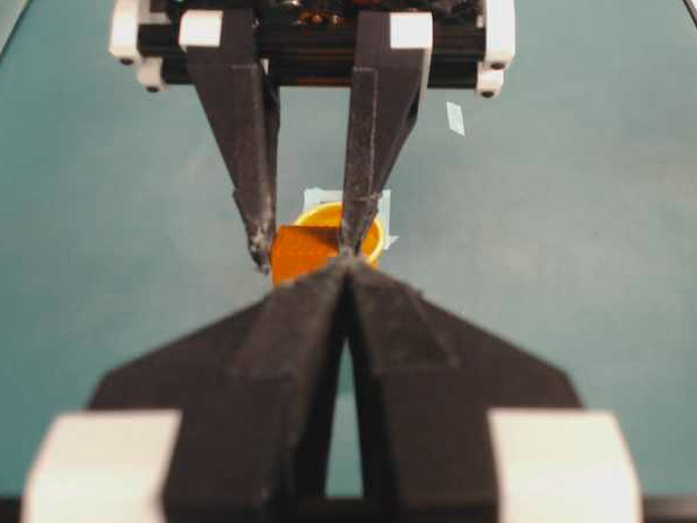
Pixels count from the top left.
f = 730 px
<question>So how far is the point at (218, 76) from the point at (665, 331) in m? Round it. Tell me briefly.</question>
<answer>The distance is about 0.31 m.</answer>
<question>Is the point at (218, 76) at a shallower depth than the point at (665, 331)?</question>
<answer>yes</answer>
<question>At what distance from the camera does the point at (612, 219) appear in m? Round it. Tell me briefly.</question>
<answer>The point at (612, 219) sits about 0.46 m away.</answer>
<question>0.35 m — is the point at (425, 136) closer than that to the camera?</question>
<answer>no</answer>
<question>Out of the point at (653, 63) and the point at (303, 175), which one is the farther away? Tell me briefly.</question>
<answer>the point at (653, 63)</answer>
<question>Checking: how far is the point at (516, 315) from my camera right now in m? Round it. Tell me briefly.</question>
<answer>Looks like 0.42 m.</answer>
